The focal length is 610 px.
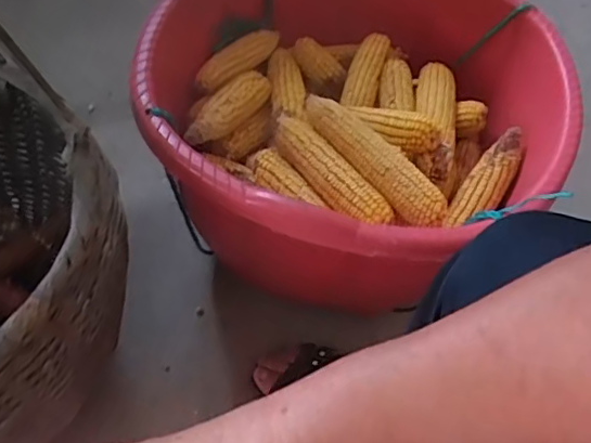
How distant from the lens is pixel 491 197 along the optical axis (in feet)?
2.29

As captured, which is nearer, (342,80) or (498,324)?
(498,324)

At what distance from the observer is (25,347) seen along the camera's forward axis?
43.3 centimetres

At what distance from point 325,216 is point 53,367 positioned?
248 mm

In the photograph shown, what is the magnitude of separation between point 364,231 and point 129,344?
0.38 m

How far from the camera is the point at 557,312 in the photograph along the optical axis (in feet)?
0.75

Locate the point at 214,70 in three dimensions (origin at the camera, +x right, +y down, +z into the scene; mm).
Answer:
(-101, -187, 750)

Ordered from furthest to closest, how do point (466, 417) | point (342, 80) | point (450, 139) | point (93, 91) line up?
1. point (93, 91)
2. point (342, 80)
3. point (450, 139)
4. point (466, 417)

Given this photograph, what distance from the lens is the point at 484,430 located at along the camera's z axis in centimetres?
21.9

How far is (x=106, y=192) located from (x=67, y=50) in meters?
0.58

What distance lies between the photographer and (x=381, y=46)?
813 millimetres

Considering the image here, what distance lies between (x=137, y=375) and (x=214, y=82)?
0.37 meters

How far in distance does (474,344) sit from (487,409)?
0.02 meters

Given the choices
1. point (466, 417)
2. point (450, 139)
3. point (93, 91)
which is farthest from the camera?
point (93, 91)

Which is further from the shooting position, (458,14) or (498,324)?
(458,14)

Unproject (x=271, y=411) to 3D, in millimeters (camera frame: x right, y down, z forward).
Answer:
(-9, 70, 223)

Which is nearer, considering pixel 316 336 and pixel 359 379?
pixel 359 379

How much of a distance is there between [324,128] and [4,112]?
0.36 m

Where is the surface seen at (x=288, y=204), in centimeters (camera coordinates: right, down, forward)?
(-0.6, -1.5, 52.8)

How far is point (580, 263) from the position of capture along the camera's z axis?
0.797 feet

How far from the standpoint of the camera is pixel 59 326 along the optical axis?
1.507ft

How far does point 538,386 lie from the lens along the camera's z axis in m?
0.22

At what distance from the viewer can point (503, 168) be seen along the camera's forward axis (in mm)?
704
